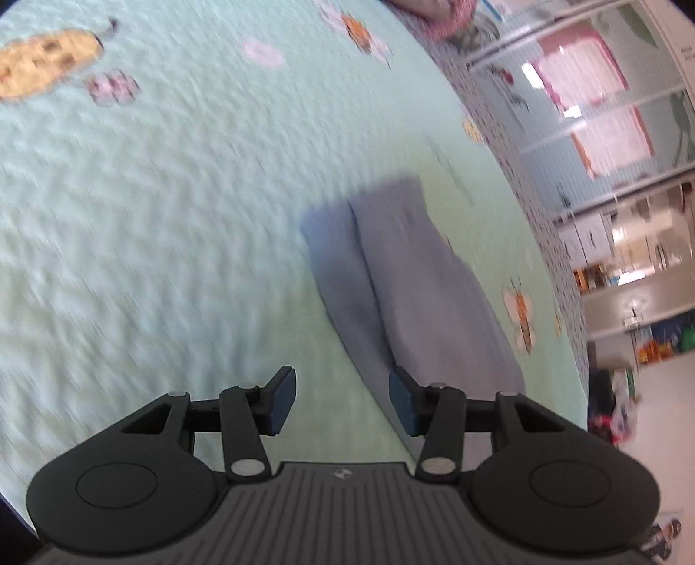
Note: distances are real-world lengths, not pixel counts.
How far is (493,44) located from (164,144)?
2276 mm

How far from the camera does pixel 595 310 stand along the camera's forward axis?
231.4 cm

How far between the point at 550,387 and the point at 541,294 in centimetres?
22.2

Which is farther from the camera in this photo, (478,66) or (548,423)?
(478,66)

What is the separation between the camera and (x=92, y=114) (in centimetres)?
12.7

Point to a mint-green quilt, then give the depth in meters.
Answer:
(173, 208), 0.159 meters

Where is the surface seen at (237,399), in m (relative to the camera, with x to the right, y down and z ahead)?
(-0.032, 0.032, 0.092)

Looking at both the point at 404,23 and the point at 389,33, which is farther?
the point at 404,23

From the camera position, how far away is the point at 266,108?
9.00 inches

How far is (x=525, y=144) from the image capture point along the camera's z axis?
1.76 m

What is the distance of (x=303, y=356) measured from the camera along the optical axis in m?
0.20

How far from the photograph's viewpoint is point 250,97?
21.9 centimetres

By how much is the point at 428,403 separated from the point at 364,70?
0.44 meters

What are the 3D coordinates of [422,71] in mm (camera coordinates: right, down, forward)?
(173, -478, 554)

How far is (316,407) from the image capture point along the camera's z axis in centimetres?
19.0

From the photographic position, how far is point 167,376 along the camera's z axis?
13.6 centimetres

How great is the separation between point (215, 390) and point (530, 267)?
71.8cm

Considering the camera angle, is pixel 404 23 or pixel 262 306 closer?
pixel 262 306

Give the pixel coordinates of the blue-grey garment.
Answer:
[408, 278]
